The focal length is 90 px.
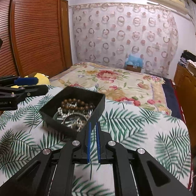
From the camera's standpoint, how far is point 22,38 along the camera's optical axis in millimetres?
559

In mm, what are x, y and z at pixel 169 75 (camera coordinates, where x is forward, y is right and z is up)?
(1592, 1575, 517)

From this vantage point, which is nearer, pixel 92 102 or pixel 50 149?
pixel 50 149

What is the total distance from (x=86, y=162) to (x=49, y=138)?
183 mm

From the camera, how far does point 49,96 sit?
0.341m

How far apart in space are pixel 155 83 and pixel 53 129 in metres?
1.190

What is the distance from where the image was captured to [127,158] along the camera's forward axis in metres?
0.060

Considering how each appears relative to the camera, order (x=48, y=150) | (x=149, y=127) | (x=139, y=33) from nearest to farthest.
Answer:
(x=48, y=150) → (x=149, y=127) → (x=139, y=33)

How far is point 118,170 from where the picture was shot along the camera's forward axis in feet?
0.157

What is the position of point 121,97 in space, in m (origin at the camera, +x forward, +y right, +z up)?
(0.780, 0.195, 0.004)

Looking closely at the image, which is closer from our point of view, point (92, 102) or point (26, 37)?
point (92, 102)

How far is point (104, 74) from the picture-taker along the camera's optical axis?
1176mm

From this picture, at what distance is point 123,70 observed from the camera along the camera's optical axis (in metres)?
1.265

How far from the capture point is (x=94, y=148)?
18.7cm

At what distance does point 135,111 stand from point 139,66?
5.701ft

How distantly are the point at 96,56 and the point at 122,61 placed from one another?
608 mm

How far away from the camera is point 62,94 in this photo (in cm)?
27.3

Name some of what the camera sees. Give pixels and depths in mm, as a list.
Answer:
- palm-leaf cloth (131, 128): 227 mm
